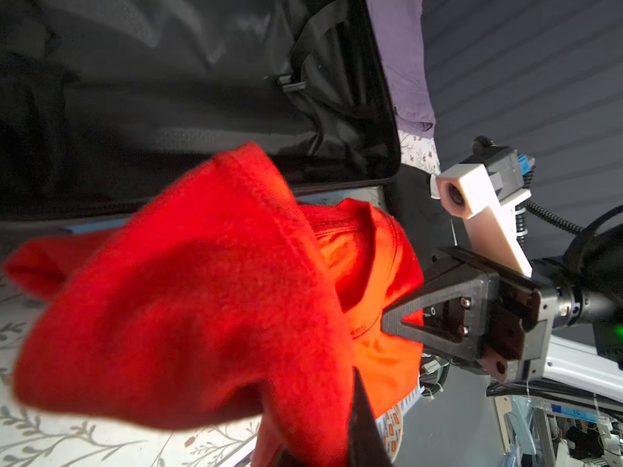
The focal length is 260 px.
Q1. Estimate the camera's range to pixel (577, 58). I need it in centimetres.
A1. ~46 cm

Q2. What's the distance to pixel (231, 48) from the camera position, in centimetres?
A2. ~28 cm

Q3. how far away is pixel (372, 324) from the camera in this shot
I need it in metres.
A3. ~0.18 m

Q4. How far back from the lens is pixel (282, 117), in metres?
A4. ~0.30 m

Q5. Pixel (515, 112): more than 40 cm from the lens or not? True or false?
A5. True

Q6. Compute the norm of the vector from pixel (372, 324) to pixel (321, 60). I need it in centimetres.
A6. ~30 cm

